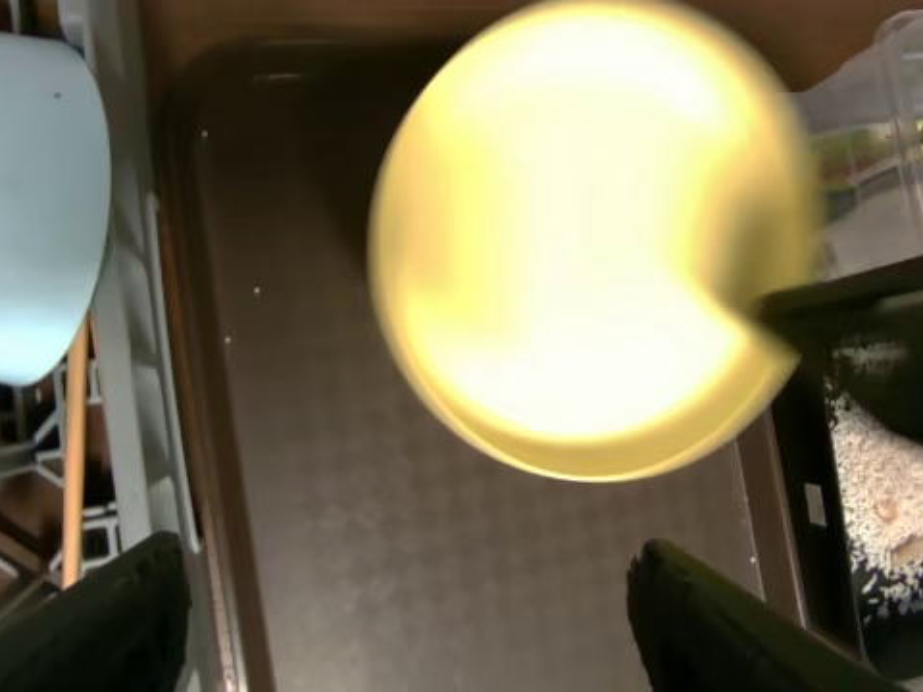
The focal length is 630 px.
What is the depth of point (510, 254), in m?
0.254
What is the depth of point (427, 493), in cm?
30.8
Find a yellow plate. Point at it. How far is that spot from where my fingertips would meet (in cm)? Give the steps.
Where the fingertips would meet: at (406, 568), depth ≈ 9.5 cm
Yellow plate: at (593, 220), depth ≈ 26.1 cm
Forward = object depth - fingertip depth = 26.1 - 9.5 = 16.6 cm
Right of the fingertips ≈ 7.6 cm
Down from the fingertips ≈ -8.7 cm
Total distance = √(forward² + right² + down²) = √(16.6² + 7.6² + (-8.7)²) = 20.2 cm
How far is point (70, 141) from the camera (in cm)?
17.6
